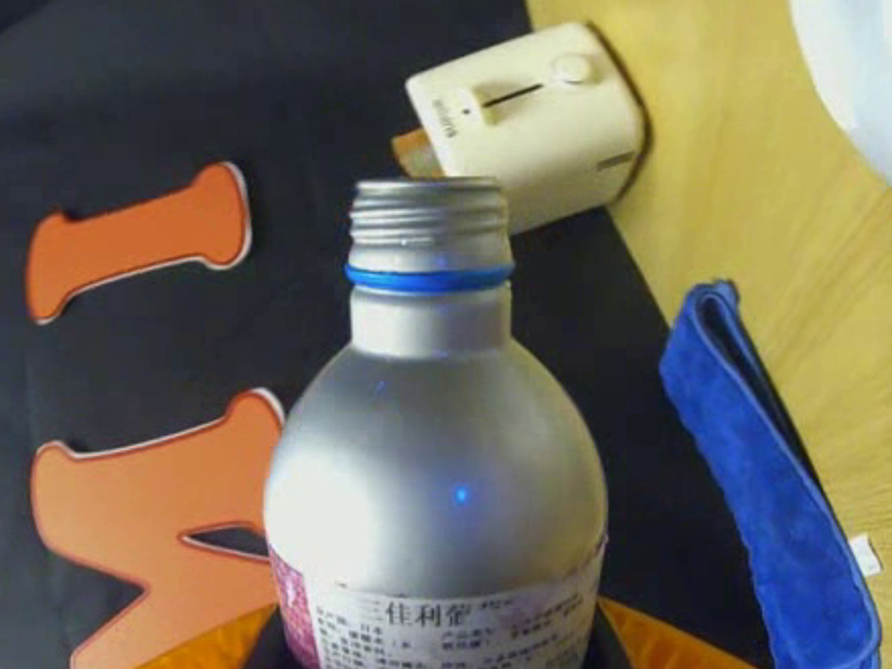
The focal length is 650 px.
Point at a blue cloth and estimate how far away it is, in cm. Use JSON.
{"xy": [824, 629], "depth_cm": 34.9}
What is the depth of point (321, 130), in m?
0.59
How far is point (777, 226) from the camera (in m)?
0.33
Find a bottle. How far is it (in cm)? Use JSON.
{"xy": [436, 467], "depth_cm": 9.2}
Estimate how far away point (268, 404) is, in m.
0.59
